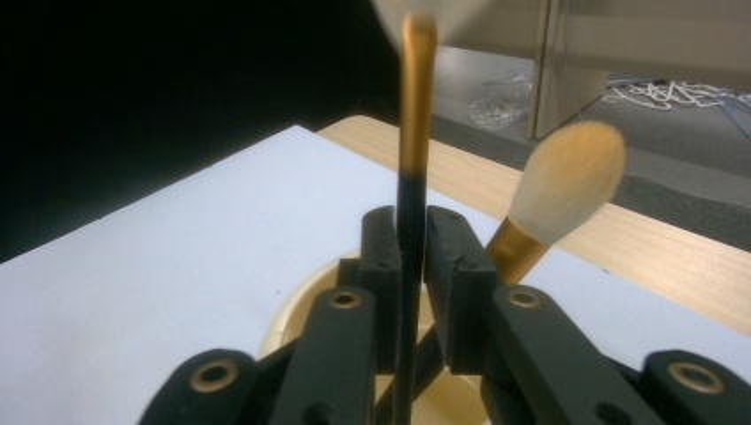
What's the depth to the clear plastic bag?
It's about 197.6 cm away.
